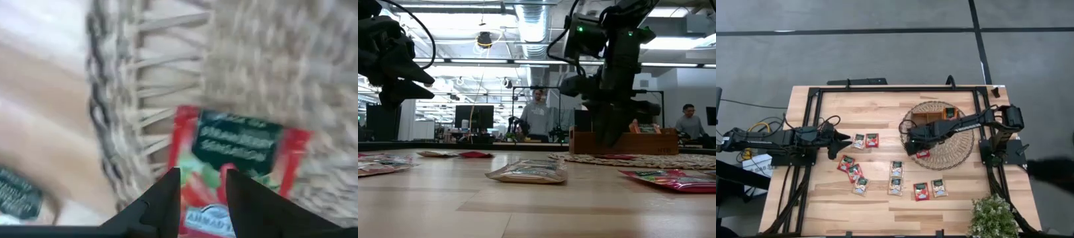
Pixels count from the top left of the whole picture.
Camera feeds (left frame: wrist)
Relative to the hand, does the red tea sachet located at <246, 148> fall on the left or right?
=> right
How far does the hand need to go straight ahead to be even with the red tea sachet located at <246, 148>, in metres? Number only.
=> 0.012
